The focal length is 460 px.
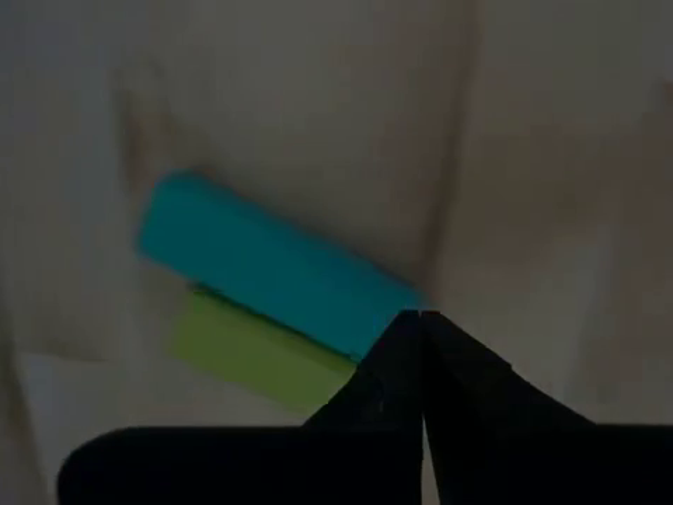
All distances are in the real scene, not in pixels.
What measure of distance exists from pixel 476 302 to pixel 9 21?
0.14m

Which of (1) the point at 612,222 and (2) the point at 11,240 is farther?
(2) the point at 11,240

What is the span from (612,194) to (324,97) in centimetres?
7.9

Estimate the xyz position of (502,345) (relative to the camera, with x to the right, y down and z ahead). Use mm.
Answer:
(50, 28, 134)

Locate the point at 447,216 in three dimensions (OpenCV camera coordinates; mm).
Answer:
(31, -10, 122)

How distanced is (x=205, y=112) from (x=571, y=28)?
0.305 ft

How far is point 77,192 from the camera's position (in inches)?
5.34

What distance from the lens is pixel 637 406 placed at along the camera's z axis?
5.30 inches

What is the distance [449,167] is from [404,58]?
0.03 meters

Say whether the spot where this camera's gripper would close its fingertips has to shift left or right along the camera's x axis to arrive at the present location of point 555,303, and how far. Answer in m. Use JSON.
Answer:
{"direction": "right", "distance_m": 0.043}

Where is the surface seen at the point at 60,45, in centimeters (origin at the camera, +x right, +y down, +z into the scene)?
(-7.0, -5.2, 12.2)

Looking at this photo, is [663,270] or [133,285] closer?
[663,270]

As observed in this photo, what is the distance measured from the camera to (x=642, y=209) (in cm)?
11.4

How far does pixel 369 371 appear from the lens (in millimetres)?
74

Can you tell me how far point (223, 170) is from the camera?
0.13 meters

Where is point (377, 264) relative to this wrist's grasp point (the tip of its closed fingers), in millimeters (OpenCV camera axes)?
(-8, -16, 23)

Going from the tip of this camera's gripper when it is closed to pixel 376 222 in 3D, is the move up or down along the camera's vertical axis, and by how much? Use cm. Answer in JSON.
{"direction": "up", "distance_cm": 2.8}

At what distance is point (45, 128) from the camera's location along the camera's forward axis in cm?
13.0

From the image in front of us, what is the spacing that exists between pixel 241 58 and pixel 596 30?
8.6cm

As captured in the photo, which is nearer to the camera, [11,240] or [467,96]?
[467,96]

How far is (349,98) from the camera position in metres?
0.12

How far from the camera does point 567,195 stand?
11.6 cm

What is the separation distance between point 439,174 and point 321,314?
4.8cm

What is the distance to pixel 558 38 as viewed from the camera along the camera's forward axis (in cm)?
10.4

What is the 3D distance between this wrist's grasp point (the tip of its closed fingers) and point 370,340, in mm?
18
